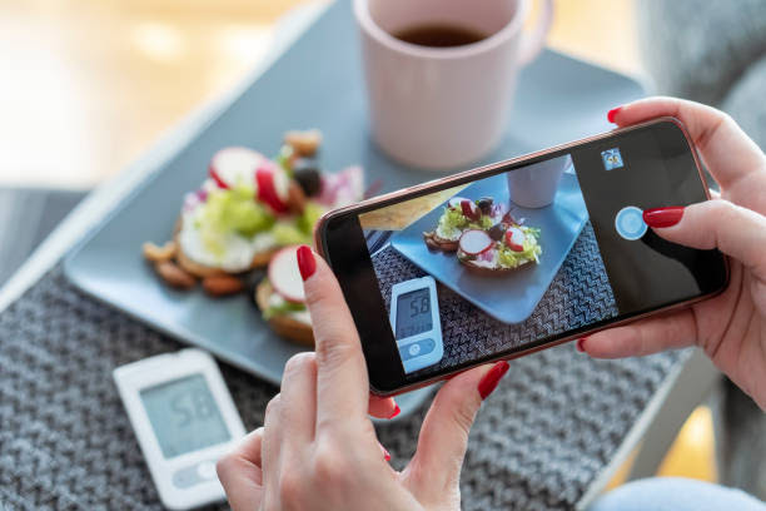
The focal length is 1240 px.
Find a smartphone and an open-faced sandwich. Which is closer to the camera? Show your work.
Smartphone: pixel (518, 253), depth ≈ 46.7 cm
Open-faced sandwich: pixel (249, 213), depth ≈ 57.0 cm
Depths: 46.7 < 57.0
Closer: smartphone
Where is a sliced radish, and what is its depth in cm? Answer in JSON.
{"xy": [234, 167], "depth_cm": 59.0}
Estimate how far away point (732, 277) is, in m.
0.486
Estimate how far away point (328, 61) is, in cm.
65.2
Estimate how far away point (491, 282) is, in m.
0.464
